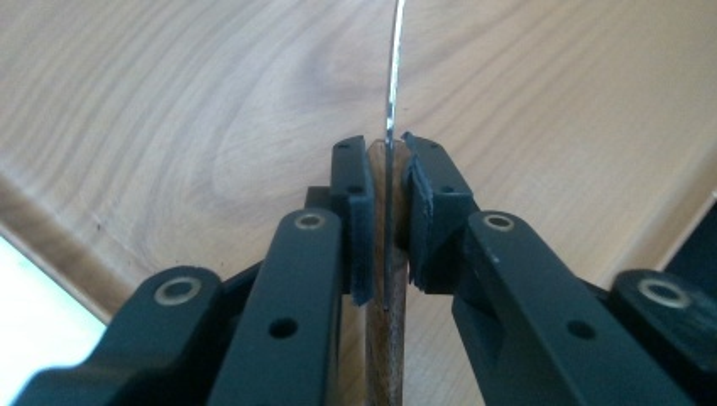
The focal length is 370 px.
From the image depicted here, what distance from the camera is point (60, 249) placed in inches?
4.47

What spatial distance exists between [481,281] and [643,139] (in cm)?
14.2

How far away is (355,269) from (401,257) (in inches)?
0.66

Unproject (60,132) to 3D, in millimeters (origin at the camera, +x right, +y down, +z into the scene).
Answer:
(-95, -22, 115)

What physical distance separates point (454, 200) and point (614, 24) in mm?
143

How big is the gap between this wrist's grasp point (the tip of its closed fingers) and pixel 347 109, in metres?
0.041

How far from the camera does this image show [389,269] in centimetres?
9.8

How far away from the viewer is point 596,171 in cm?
15.6

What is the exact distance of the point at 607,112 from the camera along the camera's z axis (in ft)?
0.518

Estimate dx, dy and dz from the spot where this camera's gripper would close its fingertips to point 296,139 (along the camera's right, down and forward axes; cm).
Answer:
(-2.7, -1.8, 2.2)

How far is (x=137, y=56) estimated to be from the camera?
4.75 inches

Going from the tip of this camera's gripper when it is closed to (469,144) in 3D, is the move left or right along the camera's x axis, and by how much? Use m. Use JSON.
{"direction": "right", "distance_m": 0.039}

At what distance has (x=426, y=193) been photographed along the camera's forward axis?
85mm

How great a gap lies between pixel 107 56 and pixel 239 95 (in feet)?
0.141

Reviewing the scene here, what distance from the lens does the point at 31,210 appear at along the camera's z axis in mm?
112

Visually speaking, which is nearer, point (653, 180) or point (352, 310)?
point (352, 310)

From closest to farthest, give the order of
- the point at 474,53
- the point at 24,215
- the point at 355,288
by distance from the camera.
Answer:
the point at 355,288 < the point at 24,215 < the point at 474,53

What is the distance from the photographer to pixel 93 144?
11.7cm

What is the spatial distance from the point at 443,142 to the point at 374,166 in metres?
0.051

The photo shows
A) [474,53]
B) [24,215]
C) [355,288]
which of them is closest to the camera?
[355,288]

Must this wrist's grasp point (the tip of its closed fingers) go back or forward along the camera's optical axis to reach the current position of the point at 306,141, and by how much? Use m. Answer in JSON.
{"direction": "forward", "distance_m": 0.023}

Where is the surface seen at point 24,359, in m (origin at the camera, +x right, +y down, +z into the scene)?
(-0.104, 0.049, 0.114)

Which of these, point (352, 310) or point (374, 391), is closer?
point (374, 391)

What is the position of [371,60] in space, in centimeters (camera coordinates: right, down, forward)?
(0.5, -5.3, 13.6)

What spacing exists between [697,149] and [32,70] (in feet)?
0.865

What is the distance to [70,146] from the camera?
11.6 cm

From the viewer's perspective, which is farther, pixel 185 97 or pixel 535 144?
pixel 535 144
